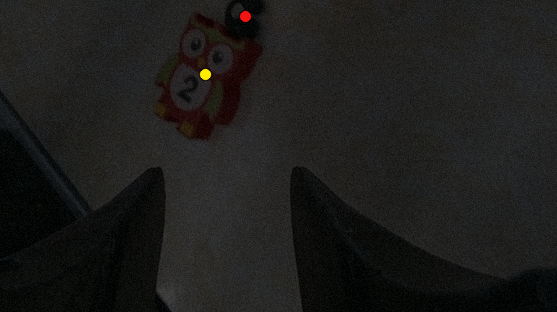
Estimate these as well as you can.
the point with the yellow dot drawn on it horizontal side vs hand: left
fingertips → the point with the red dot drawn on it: 16.2 centimeters
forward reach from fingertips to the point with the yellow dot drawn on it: 11.6 centimeters
